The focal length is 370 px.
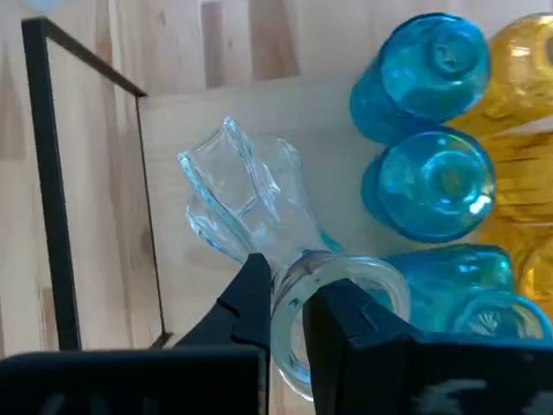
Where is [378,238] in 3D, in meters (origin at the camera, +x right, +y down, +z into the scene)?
(0.080, 0.024, 0.305)

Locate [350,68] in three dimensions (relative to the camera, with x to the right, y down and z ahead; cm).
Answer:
(6.7, -12.7, 34.7)

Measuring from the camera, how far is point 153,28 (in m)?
0.344

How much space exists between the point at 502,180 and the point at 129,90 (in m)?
0.267

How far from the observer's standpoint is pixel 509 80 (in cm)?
22.2

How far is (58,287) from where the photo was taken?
16.8 cm

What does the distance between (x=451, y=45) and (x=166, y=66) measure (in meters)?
0.247

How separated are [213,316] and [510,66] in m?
0.230

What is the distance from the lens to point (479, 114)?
0.247 meters

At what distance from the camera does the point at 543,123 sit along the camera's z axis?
246 mm

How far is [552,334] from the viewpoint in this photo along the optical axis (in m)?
0.180

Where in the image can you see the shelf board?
[205,127]

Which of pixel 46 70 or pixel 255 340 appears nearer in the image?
pixel 255 340

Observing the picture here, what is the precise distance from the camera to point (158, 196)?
30.2cm

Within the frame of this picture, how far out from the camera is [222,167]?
0.187m

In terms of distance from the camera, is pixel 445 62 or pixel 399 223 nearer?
pixel 445 62

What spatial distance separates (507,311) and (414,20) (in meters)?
0.160

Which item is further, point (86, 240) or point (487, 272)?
point (86, 240)
